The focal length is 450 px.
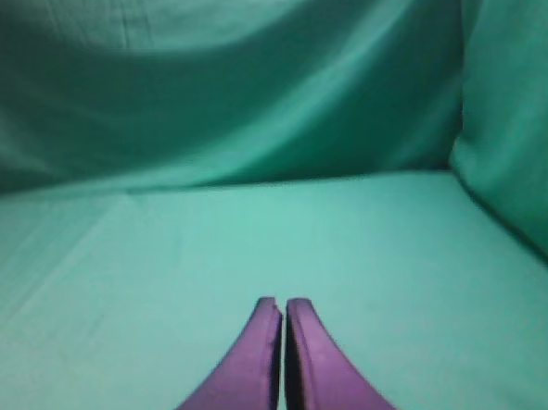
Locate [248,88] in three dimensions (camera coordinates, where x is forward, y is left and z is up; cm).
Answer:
(69.5, 4.0, 17.9)

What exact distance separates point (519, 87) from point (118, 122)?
22.64 inches

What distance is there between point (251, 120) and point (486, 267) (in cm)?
41.1

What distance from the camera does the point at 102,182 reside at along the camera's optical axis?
0.78 metres

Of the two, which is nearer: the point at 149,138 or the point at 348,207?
the point at 348,207

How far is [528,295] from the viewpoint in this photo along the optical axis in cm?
41.3

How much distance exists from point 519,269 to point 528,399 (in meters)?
0.16

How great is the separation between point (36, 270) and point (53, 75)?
1.052 feet

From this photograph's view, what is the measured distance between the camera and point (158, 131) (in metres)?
0.74

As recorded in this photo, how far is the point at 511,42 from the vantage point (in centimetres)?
48.7

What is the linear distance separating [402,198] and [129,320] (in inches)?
15.04

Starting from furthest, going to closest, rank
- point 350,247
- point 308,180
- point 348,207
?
point 308,180, point 348,207, point 350,247

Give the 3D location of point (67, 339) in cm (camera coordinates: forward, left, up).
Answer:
(43.7, 19.3, -12.6)

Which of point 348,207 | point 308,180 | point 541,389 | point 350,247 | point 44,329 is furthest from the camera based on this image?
point 308,180

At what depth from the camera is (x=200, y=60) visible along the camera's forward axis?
68.1 centimetres

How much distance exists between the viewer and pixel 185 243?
22.92 inches

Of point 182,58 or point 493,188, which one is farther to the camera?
point 182,58

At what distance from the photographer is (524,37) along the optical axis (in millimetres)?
459

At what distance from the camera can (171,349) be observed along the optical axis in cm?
40.8

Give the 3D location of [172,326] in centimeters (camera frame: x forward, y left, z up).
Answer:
(43.7, 9.6, -11.5)

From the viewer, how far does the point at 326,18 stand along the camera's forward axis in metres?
0.64

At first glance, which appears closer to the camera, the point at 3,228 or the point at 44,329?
the point at 44,329

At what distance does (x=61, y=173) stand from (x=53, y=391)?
497mm
